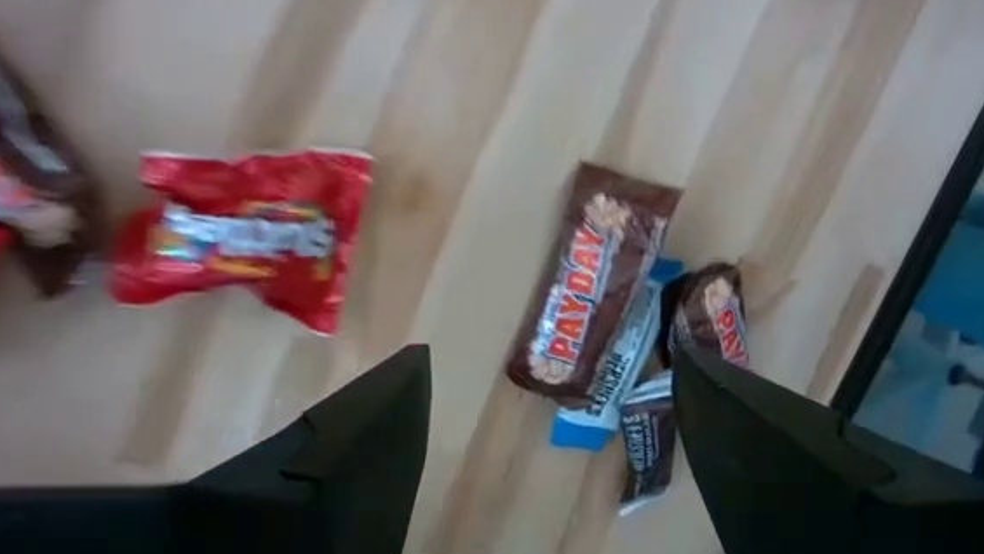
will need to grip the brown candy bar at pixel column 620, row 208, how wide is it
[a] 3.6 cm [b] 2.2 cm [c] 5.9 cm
[a] 3.6 cm

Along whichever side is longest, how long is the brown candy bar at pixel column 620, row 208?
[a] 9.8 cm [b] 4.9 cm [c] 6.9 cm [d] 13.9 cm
[a] 9.8 cm

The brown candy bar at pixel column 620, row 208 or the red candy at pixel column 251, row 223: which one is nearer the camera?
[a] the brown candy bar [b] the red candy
[b] the red candy

